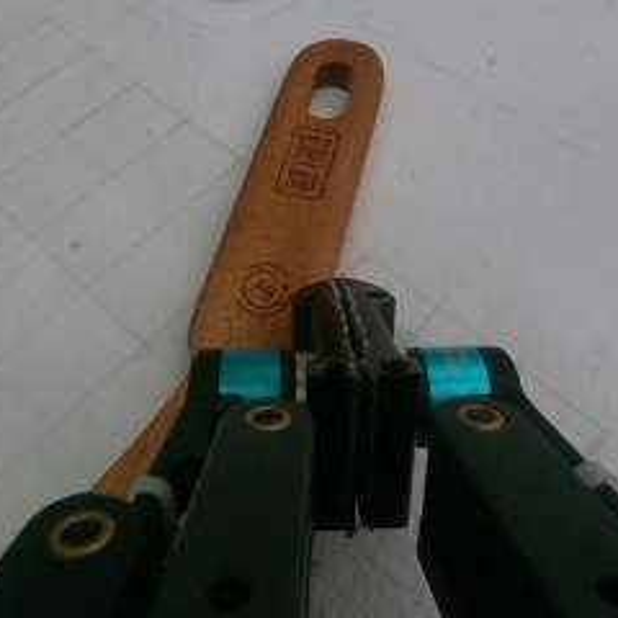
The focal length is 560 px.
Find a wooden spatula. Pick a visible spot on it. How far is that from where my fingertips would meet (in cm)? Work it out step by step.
Where the fingertips would meet: at (324, 341), depth ≈ 11.2 cm
Wooden spatula: at (281, 240), depth ≈ 10.5 cm
Forward = object depth - fingertip depth = 10.5 - 11.2 = -0.7 cm
Right of the fingertips ≈ -0.9 cm
Down from the fingertips ≈ -1.9 cm
Distance = sqrt(forward^2 + right^2 + down^2) = sqrt((-0.7)^2 + (-0.9)^2 + (-1.9)^2) = 2.2 cm
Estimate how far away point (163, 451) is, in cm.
6.9
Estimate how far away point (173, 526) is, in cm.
6.3
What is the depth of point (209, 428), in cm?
7.3
